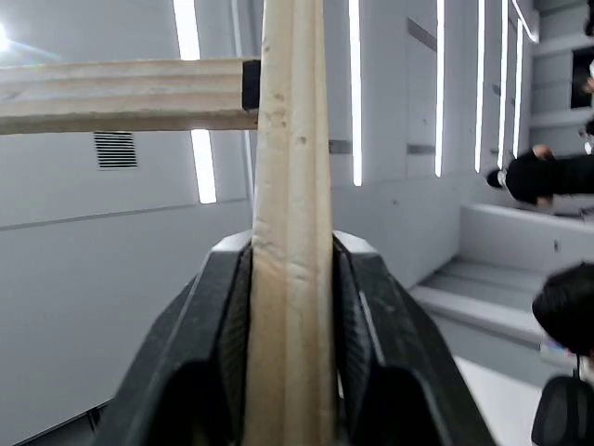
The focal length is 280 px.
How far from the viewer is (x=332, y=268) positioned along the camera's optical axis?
0.08 m

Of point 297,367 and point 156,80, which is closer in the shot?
point 297,367

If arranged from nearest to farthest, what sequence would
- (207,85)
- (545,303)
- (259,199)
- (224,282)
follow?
(224,282) → (259,199) → (207,85) → (545,303)

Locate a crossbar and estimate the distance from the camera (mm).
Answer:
[122,93], 128 mm

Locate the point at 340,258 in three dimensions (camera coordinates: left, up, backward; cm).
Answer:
(-1.2, -0.8, -7.4)

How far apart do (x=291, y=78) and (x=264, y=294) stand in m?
0.07

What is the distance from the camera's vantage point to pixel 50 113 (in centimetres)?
13.0

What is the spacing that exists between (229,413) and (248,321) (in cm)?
2.0

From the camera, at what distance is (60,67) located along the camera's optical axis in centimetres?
13.2

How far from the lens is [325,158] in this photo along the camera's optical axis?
87 mm

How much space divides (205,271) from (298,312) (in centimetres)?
2.5

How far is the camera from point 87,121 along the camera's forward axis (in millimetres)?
131

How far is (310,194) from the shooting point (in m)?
0.08

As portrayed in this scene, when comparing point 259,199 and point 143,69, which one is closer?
point 259,199

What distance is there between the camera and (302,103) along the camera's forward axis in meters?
0.09

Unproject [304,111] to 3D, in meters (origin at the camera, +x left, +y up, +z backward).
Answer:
(-0.003, 0.039, -0.092)

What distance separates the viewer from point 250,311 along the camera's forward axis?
0.07m
